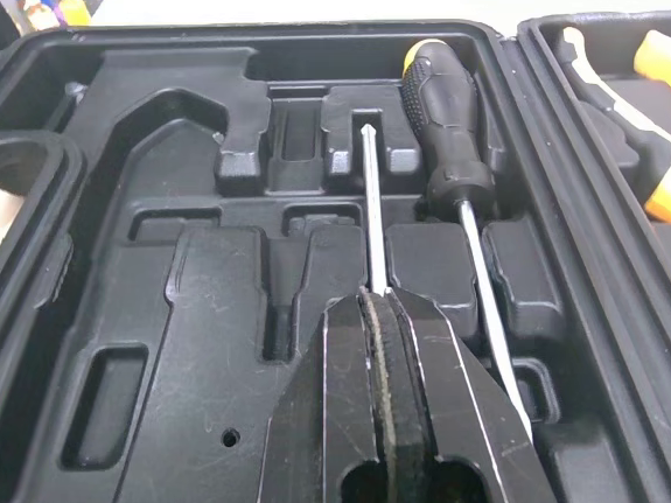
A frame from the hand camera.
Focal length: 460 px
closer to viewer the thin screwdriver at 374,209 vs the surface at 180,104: thin screwdriver at 374,209
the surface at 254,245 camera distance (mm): 126
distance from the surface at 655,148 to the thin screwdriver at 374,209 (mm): 87
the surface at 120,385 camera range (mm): 117
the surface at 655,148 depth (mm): 134
